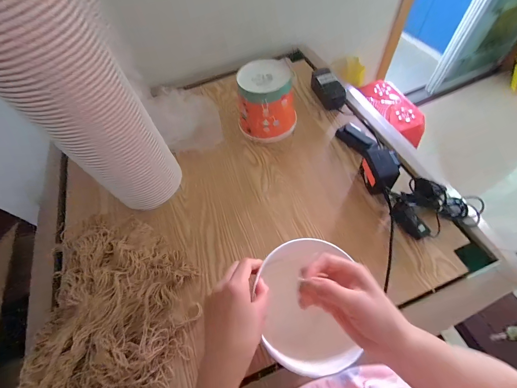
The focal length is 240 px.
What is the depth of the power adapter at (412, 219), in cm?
49.0
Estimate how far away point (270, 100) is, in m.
0.559
